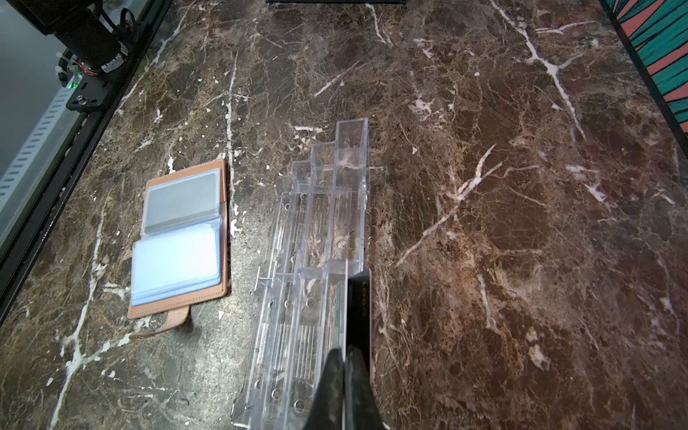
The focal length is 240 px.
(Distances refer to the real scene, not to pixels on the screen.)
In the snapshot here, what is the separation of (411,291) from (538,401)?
114 millimetres

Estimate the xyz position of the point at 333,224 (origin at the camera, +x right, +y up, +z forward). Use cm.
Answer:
(-0.7, -0.4, 25.5)

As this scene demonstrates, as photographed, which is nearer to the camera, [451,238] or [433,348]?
[433,348]

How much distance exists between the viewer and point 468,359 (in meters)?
0.195

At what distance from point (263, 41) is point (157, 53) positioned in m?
0.195

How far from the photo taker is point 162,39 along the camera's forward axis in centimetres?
43.6

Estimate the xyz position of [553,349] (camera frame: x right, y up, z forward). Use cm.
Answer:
(16.8, -9.5, 19.0)

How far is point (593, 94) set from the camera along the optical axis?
0.272 m

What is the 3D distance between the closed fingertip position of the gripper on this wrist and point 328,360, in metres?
0.013

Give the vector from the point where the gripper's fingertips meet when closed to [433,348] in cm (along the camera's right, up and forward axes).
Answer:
(7.7, -4.9, 10.6)

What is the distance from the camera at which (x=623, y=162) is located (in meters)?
0.238

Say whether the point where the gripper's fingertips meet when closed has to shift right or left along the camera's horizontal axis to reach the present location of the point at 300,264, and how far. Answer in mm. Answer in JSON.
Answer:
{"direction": "left", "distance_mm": 42}

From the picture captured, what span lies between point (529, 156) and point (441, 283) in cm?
16.3

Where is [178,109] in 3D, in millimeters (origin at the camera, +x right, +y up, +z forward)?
(-243, 156, 359)

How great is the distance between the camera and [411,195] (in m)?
0.256

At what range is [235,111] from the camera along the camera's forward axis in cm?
34.0

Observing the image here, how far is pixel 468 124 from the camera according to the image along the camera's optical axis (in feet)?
0.916

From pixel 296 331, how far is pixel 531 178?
27.1cm

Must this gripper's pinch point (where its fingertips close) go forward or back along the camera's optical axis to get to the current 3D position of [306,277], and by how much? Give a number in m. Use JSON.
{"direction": "forward", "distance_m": 0.143}

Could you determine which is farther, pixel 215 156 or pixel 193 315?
pixel 215 156

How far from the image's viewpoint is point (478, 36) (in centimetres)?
33.1

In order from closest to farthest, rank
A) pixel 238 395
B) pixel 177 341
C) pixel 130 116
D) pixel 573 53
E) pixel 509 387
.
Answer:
1. pixel 509 387
2. pixel 238 395
3. pixel 177 341
4. pixel 573 53
5. pixel 130 116

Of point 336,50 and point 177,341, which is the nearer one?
point 177,341

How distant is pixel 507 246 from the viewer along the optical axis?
0.733 feet

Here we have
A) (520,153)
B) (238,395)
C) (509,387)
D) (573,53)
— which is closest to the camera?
(509,387)

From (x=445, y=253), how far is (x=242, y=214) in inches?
8.66

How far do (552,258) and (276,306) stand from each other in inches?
10.01
